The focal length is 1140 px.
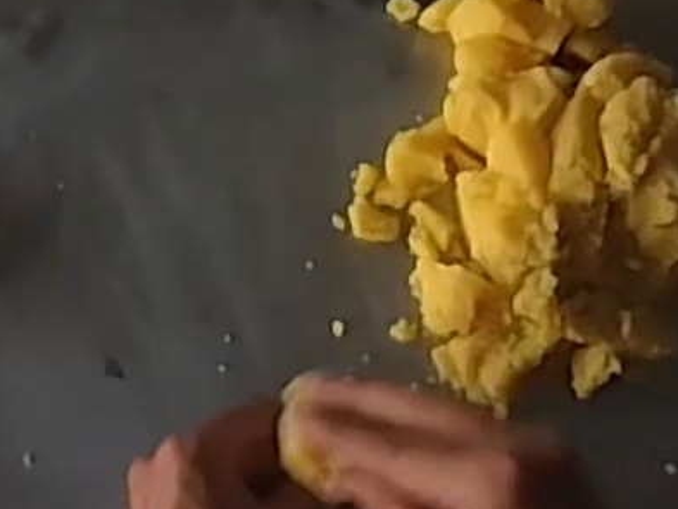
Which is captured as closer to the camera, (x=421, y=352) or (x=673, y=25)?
(x=421, y=352)

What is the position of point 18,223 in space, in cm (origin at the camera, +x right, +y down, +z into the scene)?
(-15.7, -1.5, 55.1)

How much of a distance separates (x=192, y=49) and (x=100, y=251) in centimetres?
12.1

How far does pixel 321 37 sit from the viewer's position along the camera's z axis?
60.5cm

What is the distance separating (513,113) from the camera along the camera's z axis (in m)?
0.534

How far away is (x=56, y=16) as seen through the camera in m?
0.592

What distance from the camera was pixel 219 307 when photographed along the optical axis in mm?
540

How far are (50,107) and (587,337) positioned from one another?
0.287 metres

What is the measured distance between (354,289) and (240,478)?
136mm

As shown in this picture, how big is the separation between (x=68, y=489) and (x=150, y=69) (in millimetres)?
218

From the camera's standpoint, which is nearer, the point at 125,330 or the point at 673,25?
the point at 125,330

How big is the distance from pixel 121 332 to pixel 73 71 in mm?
144

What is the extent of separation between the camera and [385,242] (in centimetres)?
55.9

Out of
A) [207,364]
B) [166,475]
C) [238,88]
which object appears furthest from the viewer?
[238,88]

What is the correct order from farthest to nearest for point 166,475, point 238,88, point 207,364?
point 238,88 → point 207,364 → point 166,475

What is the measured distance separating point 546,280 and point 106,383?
0.206 m

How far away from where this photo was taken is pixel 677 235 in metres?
0.532

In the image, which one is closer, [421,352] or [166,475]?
[166,475]

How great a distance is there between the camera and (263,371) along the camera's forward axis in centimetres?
52.9

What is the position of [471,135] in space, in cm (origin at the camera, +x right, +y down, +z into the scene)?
(6.3, -5.7, 55.0)

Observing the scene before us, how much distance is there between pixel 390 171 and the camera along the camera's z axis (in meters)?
0.566

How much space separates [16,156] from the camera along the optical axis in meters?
0.565

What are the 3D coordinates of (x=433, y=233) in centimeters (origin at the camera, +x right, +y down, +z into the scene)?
(4.6, -1.0, 56.0)
